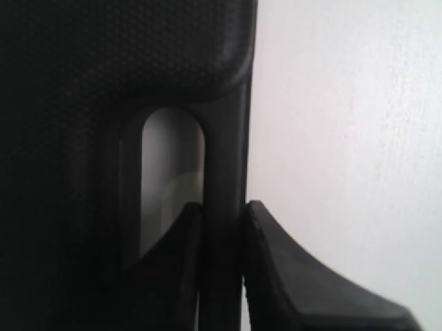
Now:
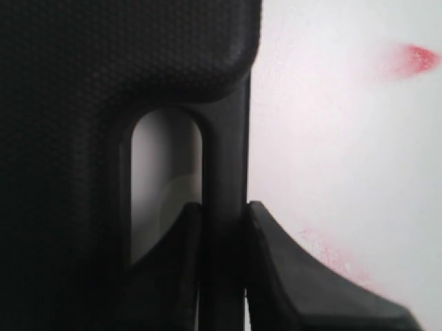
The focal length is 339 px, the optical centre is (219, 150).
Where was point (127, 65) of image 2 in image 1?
moved
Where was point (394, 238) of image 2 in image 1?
out of view
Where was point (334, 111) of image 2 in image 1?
out of view
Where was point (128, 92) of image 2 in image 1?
moved
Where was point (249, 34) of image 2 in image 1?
moved
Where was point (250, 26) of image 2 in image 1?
moved
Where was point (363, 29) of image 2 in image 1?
out of view
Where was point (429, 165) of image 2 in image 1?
out of view
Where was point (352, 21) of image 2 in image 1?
out of view
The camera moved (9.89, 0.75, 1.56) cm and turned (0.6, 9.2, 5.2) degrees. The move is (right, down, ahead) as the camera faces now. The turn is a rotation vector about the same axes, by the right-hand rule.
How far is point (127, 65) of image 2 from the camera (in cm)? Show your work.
In image 1: it moved, so can't triangulate
Estimated depth: about 7.8 cm
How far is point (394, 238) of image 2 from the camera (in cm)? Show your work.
In image 1: out of view, so can't triangulate
Estimated depth: about 14.8 cm
